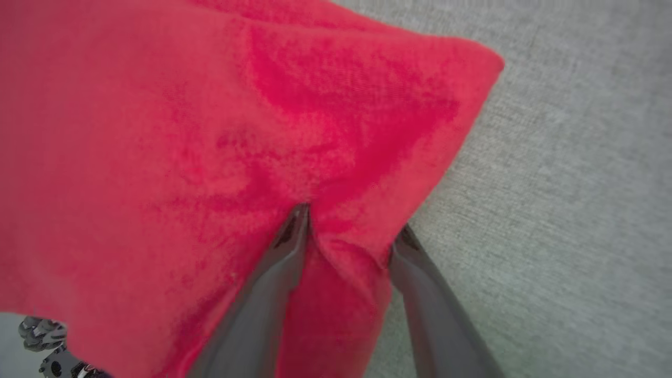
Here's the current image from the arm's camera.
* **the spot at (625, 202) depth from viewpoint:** 8 cm
